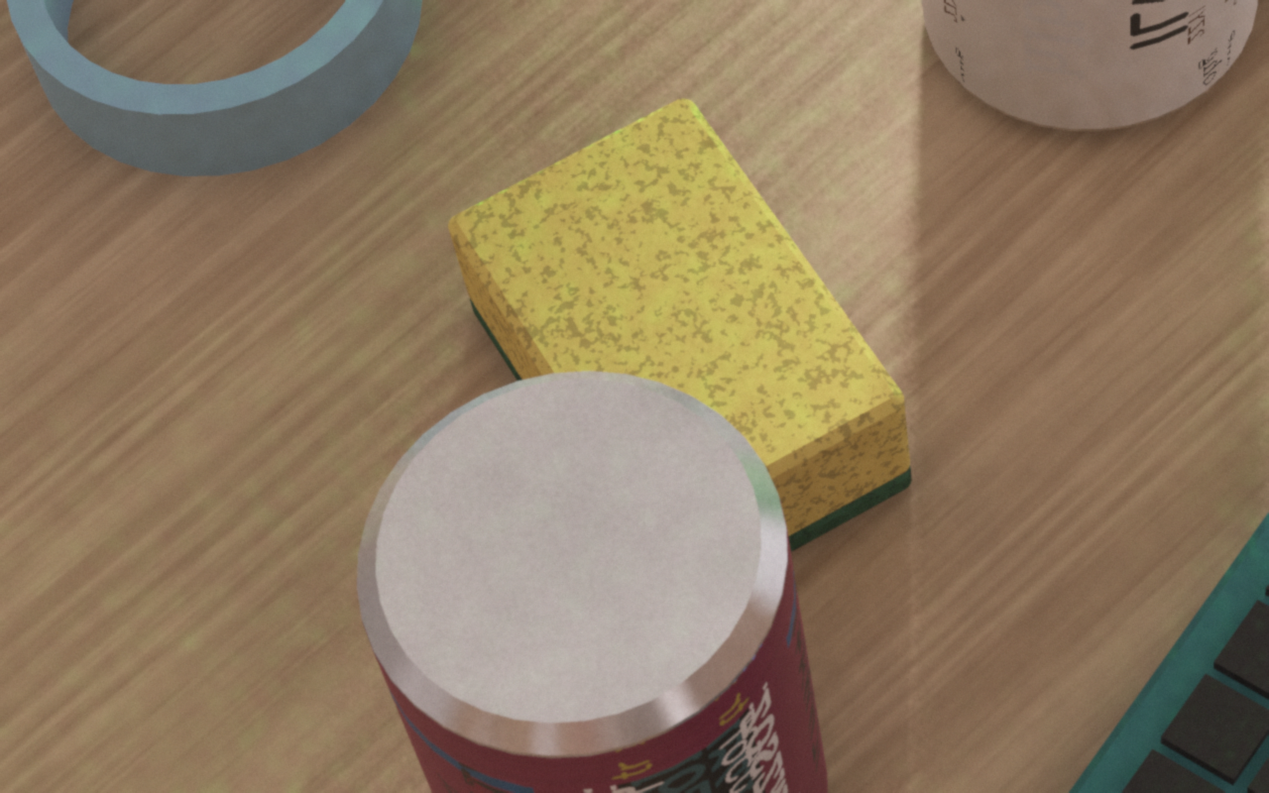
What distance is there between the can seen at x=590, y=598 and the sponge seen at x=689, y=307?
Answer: 12.9 centimetres
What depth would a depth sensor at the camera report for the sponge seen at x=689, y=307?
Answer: 67.1 centimetres
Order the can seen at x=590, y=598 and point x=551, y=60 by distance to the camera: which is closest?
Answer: The can seen at x=590, y=598
